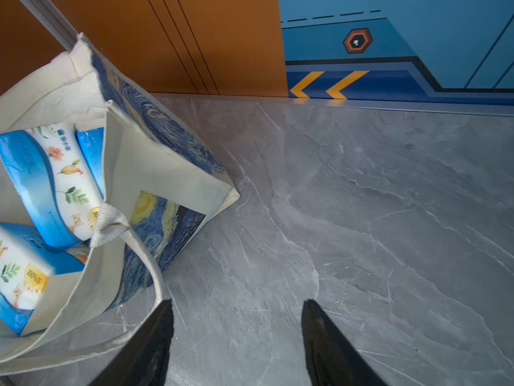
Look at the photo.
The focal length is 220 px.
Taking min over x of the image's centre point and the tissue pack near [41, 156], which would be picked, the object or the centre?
the object
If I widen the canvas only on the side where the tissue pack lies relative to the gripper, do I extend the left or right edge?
left
